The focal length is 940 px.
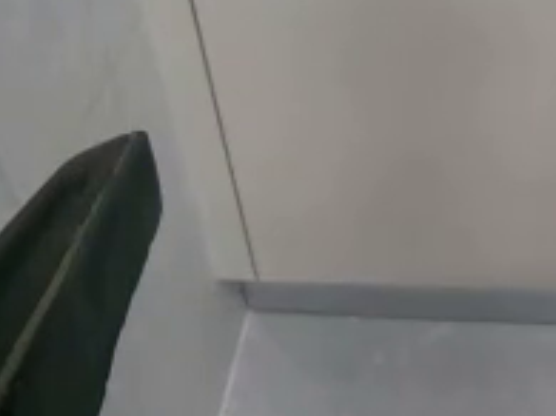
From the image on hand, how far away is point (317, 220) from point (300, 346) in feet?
0.657

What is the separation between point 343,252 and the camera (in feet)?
2.434

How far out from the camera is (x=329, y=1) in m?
0.591

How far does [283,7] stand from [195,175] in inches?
6.81

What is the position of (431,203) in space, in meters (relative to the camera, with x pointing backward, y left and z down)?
(-0.691, -0.116, -0.003)

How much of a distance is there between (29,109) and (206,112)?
0.186 m

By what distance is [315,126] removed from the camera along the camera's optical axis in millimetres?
662

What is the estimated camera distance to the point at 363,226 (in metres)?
0.720

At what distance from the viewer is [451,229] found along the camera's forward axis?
703mm

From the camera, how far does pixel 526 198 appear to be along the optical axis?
2.196 ft

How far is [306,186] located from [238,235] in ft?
0.302

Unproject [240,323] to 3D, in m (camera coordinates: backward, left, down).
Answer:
(-0.891, 0.031, 0.108)

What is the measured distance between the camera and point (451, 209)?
2.261 ft

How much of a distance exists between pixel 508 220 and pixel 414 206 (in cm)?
7.2

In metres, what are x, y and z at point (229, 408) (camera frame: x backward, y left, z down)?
(-0.856, 0.040, 0.180)

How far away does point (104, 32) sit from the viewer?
0.573 metres

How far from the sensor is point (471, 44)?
1.935 feet
